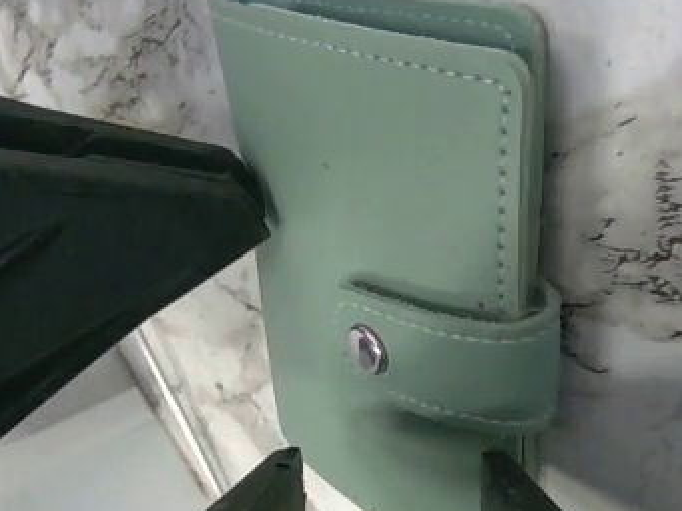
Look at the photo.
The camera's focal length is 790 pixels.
Taken left-right from the claw, the snap strap at <446, 355> is located 1.0 centimetres to the right.
